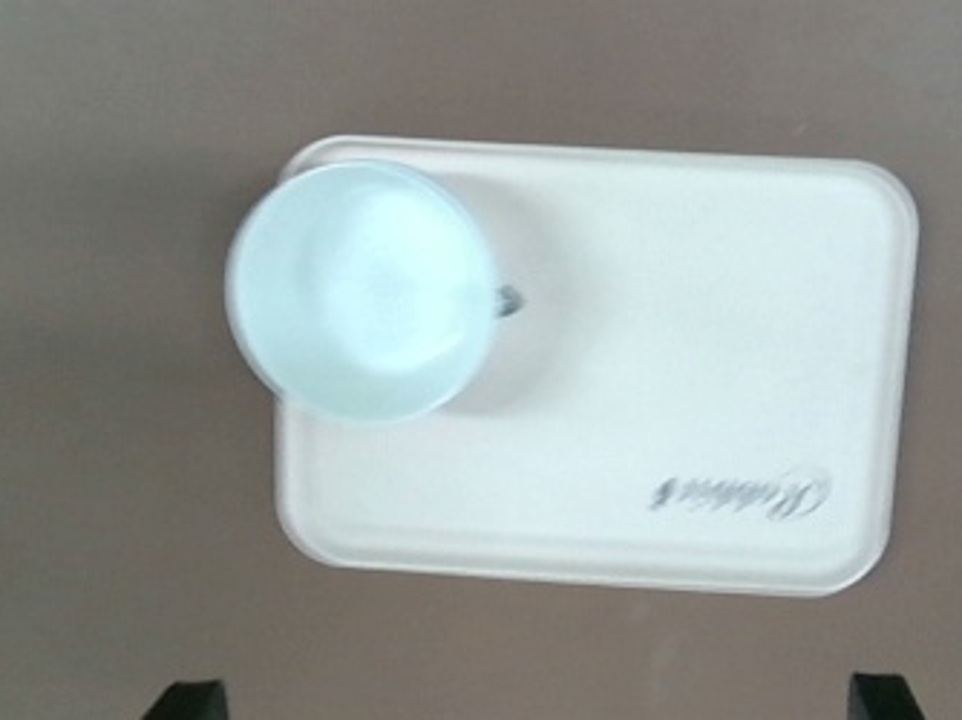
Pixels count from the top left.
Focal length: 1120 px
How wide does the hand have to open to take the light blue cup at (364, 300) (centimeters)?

~12 cm.

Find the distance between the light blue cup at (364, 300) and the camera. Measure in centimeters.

~53 cm.

